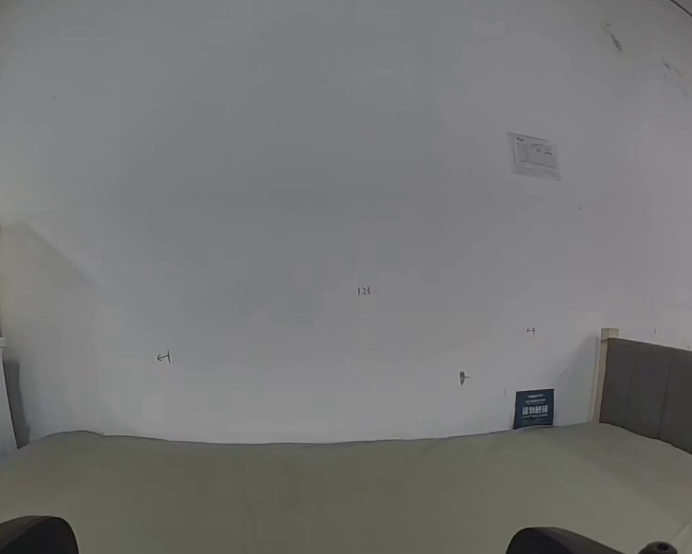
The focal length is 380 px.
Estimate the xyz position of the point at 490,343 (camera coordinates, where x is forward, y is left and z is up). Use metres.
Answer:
(1.206, -0.489, -0.206)

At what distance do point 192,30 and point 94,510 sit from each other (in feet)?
5.063

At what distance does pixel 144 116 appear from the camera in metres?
1.120

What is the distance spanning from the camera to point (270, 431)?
109.0cm

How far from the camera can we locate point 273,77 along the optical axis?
46.43 inches

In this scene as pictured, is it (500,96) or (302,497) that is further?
(500,96)

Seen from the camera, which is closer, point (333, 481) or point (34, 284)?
point (333, 481)

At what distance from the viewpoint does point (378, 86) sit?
122.1cm

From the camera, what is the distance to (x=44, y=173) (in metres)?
1.061

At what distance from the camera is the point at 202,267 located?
1.109 meters

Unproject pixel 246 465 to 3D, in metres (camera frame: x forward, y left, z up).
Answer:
(0.864, 0.251, -0.483)

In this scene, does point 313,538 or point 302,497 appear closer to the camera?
point 313,538

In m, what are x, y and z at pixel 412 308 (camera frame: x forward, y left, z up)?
(1.180, -0.210, -0.094)

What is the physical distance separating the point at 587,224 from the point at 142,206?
159.0 centimetres

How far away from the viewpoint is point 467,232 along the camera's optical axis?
1222 millimetres

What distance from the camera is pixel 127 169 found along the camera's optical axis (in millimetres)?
1102

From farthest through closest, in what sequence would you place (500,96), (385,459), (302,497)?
(500,96), (385,459), (302,497)

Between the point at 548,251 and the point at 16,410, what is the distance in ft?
6.735

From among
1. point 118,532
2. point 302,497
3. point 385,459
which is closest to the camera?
point 118,532

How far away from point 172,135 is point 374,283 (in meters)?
0.824

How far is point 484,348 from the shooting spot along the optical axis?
3.946ft

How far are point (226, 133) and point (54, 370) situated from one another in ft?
3.300

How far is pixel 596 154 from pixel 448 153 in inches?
27.71
